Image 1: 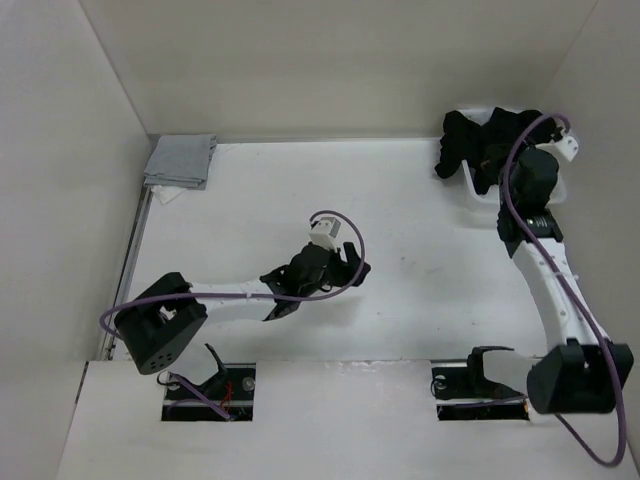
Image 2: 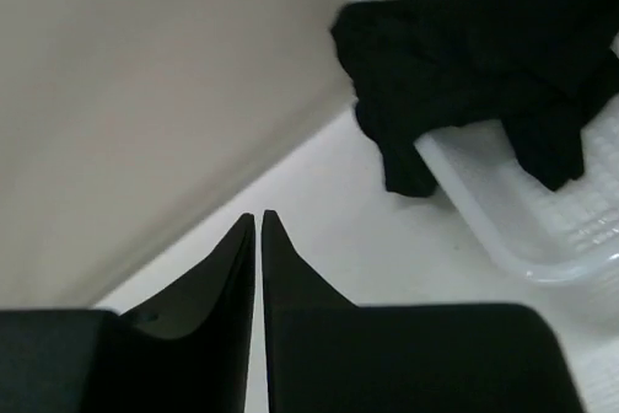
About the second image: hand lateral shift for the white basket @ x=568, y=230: 236 mm right.
